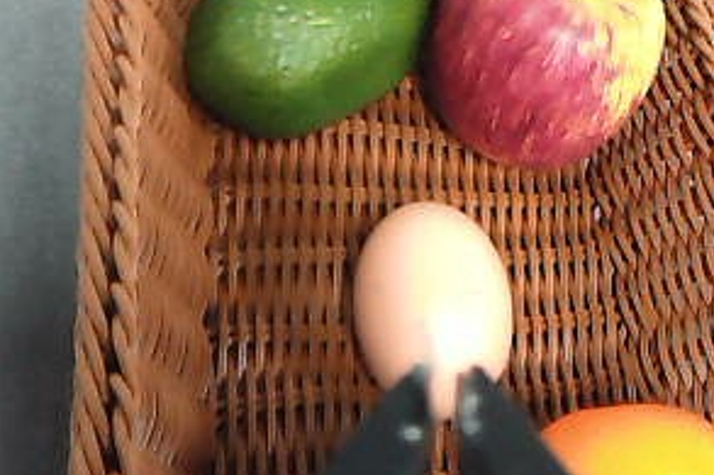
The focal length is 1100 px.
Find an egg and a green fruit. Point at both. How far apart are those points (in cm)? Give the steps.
Egg: at (432, 286), depth ≈ 29.4 cm
Green fruit: at (308, 30), depth ≈ 30.9 cm
Gap across the image ≈ 7.8 cm
Depth gap = 30.9 - 29.4 = 1.5 cm
Straight-line distance = √(gap across the image² + depth gap²) = √(7.8² + 1.5²) = 7.9 cm
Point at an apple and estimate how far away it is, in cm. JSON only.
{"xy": [547, 40], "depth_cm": 31.7}
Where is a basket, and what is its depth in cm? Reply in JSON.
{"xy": [664, 286], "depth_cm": 34.4}
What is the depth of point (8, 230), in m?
0.32
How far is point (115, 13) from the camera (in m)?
0.29
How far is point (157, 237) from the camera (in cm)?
27.6
